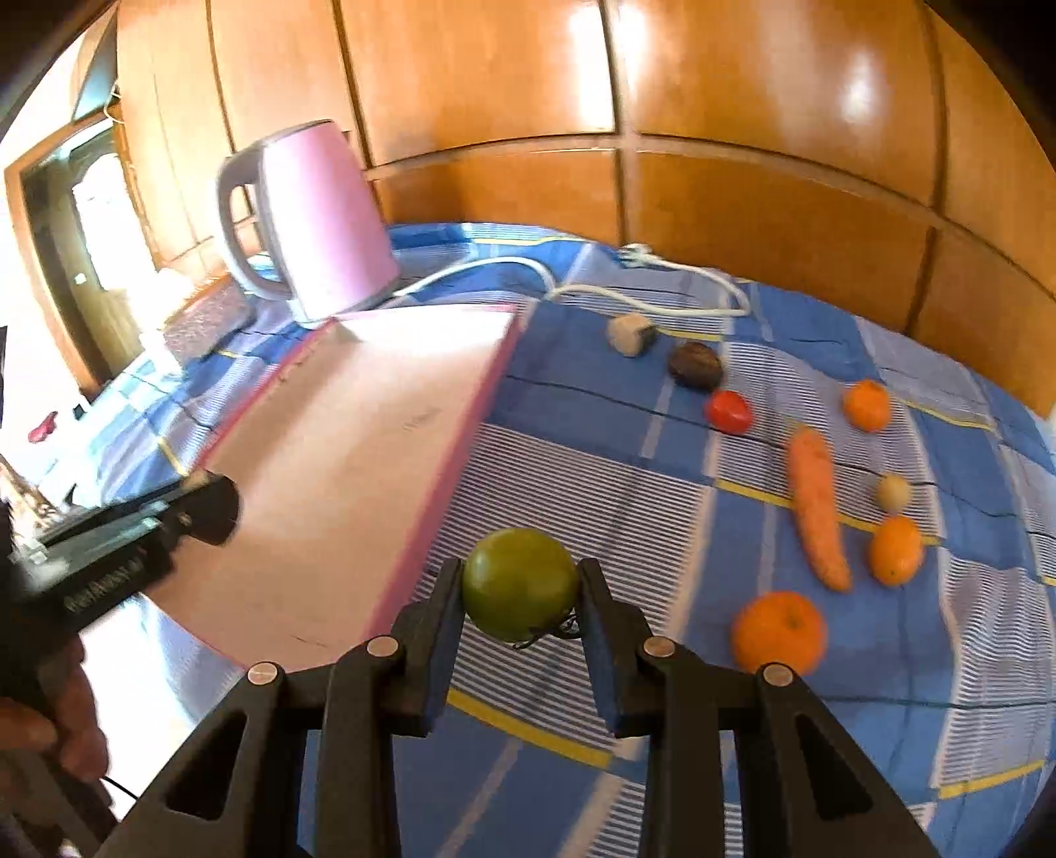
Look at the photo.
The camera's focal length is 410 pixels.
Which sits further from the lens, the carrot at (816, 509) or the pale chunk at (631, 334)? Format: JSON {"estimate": "pale chunk"}
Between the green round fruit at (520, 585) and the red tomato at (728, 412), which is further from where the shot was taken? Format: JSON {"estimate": "red tomato"}
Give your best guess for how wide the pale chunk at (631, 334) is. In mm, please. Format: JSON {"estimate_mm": 33}
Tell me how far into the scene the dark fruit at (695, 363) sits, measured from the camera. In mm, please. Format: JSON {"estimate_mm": 258}
